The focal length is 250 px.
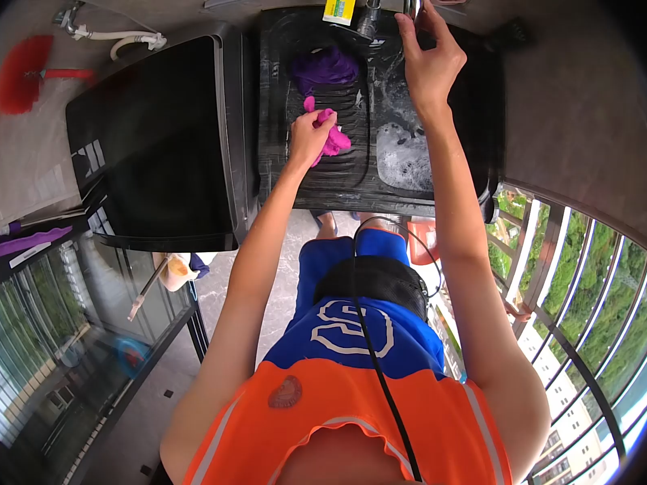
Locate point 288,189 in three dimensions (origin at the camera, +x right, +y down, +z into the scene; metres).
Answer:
(-0.056, -0.086, 0.395)

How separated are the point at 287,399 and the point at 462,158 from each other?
0.349m

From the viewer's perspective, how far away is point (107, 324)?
71.17 inches

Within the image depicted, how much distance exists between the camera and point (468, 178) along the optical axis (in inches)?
11.42

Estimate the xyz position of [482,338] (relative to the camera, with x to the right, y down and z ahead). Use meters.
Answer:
(0.185, 0.108, 0.228)

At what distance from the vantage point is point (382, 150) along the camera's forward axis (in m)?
0.675

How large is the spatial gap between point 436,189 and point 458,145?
0.071 m

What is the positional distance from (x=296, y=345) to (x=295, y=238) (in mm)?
1222

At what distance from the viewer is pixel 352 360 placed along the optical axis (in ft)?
0.844

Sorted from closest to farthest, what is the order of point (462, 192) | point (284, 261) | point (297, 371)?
point (297, 371)
point (462, 192)
point (284, 261)

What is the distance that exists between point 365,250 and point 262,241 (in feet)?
1.271

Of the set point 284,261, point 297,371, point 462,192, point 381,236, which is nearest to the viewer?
point 297,371

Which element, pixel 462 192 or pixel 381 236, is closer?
pixel 462 192

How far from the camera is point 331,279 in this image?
527mm

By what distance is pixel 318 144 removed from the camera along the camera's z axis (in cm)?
40.4

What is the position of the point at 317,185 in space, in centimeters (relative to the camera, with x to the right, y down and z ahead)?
(-1.4, -14.2, 61.6)

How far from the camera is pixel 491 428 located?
0.448ft

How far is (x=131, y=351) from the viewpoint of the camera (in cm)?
187.5

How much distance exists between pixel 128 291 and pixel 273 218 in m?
2.315

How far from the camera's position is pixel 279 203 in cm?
39.0

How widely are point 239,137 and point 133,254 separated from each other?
1.823m

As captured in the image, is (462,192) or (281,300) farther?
(281,300)
